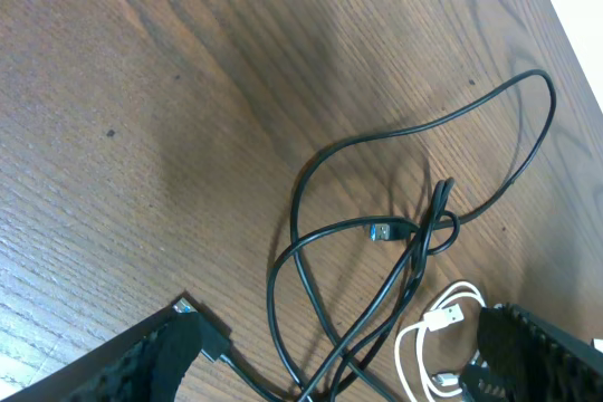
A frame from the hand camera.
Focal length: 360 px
Which way should I jog the tool to line it up with the white plug located at (440,317), left or right?
a. right b. left
a
How far forward of the tool tip is the white plug located at (440,317), along the tool axis?
a. 16.4 centimetres b. 10.8 centimetres c. 7.1 centimetres d. 4.7 centimetres
a
